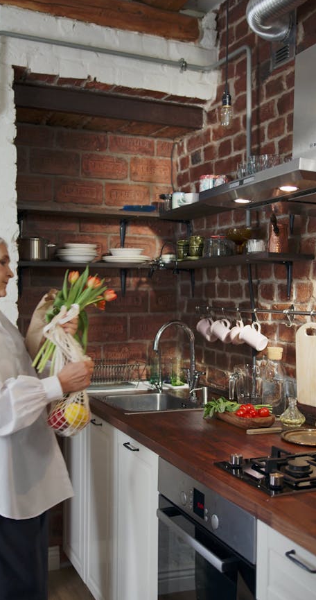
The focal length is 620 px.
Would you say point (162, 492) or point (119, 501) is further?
point (119, 501)

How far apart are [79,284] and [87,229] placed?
1341 mm

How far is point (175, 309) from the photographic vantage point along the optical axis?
11.9ft

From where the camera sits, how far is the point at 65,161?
3.33 meters

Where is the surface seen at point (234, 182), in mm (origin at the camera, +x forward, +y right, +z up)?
(2218, 274, 422)

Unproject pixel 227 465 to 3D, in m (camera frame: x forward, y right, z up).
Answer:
(1.80, 0.20, -0.48)

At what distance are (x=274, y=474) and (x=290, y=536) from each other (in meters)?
0.24

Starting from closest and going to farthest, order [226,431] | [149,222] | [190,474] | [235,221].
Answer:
[190,474] < [226,431] < [235,221] < [149,222]

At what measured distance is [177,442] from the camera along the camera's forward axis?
6.91ft

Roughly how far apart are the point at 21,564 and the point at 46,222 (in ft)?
5.91

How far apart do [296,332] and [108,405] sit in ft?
2.92

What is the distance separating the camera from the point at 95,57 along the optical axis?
9.57 feet

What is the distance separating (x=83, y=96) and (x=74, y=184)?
1.64 ft

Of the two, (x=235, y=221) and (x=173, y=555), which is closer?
(x=173, y=555)

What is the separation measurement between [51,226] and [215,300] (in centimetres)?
96

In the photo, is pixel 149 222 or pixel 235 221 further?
pixel 149 222

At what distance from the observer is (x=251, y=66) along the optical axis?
112 inches

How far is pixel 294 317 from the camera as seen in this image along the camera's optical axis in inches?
100

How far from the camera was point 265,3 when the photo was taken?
2355mm

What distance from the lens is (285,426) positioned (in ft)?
7.59

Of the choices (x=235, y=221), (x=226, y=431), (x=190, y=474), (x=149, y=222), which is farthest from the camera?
(x=149, y=222)

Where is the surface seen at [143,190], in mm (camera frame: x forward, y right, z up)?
(3520, -81, 622)

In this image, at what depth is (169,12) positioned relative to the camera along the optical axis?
305 centimetres
